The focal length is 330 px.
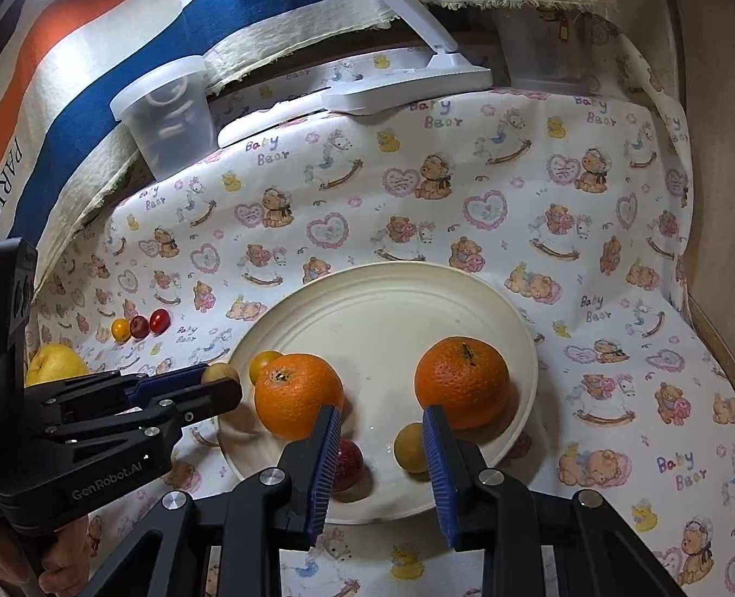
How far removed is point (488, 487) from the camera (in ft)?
0.212

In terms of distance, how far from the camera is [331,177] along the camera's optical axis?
0.249 metres

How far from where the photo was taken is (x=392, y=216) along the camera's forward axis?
26.6cm

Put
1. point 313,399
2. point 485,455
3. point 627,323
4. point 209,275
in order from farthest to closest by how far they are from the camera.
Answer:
1. point 209,275
2. point 627,323
3. point 313,399
4. point 485,455

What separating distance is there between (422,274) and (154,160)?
0.914ft

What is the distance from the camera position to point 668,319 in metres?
0.200

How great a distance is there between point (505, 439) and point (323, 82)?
0.355 meters

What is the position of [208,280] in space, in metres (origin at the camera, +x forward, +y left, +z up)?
(0.318, 0.165, 0.021)

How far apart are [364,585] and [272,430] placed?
0.095 meters

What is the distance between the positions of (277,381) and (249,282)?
173 millimetres

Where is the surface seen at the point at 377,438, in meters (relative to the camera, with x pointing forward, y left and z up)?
(0.170, -0.005, -0.076)

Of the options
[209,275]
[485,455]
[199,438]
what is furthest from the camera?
[209,275]

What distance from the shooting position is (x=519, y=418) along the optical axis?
136 millimetres

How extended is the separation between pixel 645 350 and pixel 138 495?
396mm

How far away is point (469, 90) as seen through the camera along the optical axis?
0.708 feet

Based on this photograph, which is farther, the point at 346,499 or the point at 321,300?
the point at 321,300

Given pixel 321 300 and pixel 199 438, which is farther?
pixel 321 300

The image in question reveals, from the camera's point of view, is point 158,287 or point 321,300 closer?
point 321,300

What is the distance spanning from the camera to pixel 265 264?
0.992 feet

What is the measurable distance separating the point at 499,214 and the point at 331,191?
0.448 feet

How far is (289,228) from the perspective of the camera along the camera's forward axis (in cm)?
28.0

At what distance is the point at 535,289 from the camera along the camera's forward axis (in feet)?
0.822

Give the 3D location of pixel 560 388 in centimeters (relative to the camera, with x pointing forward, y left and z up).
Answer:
(17.9, -12.2, -5.5)
